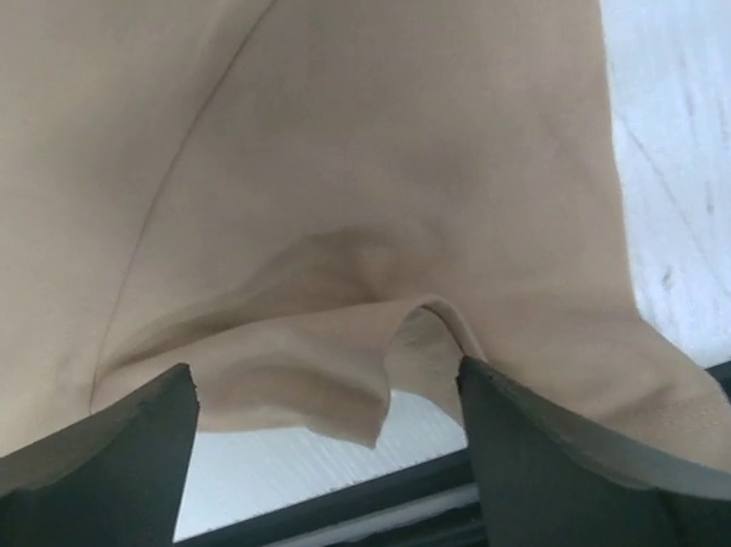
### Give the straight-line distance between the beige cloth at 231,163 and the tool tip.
6.8 cm

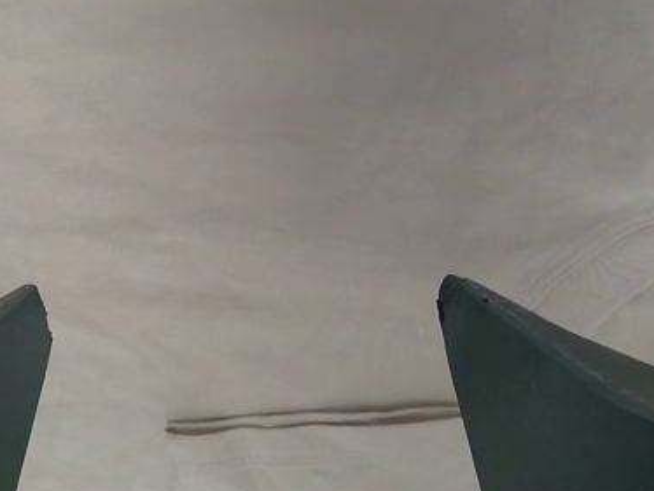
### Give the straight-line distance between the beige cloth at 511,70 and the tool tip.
13.6 cm

